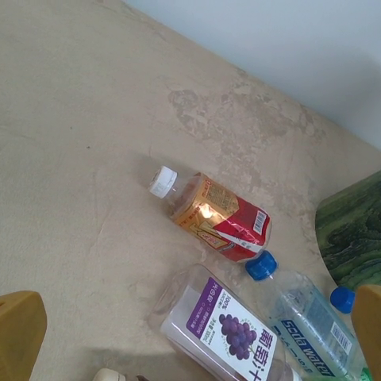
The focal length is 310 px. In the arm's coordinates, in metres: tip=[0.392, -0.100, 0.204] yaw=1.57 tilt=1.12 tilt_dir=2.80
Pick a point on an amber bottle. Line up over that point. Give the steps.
Amber bottle: at (220, 218)
Going straight down, the gripper lands at: (48, 346)
Offset right in the picture ~ 0.119 m
Offset up in the picture ~ 0.115 m
Picture right, in the arm's axes = (cos(yaw), sin(yaw)) = (cos(1.57), sin(1.57)) = (0.001, 1.000)
Picture up, in the arm's axes = (-sin(yaw), cos(yaw)) = (-1.000, 0.001)
Move = offset right * picture right + offset up * picture up = 0.119 * (0.001, 1.000) + 0.115 * (-1.000, 0.001) = (-0.115, 0.119) m
Goal = tip + move = (0.392, -0.100) + (-0.115, 0.119) = (0.277, 0.019) m
Distance to move = sqrt((-0.115)**2 + 0.119**2) = 0.165 m
Lined up already (within 0.02 m)? 0.165 >= 0.02, so no
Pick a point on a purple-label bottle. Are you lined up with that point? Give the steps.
Purple-label bottle: at (221, 327)
Going straight down, the gripper lands at: (48, 346)
Offset right in the picture ~ 0.129 m
Offset up in the picture ~ 0.020 m
Picture right, in the arm's axes = (cos(yaw), sin(yaw)) = (cos(1.57), sin(1.57)) = (0.001, 1.000)
Picture up, in the arm's axes = (-sin(yaw), cos(yaw)) = (-1.000, 0.001)
Move = offset right * picture right + offset up * picture up = 0.129 * (0.001, 1.000) + 0.020 * (-1.000, 0.001) = (-0.020, 0.129) m
Goal = tip + move = (0.392, -0.100) + (-0.020, 0.129) = (0.372, 0.029) m
Distance to move = sqrt((-0.020)**2 + 0.129**2) = 0.131 m
Lined up (within 0.02 m)? 0.131 >= 0.02, so no
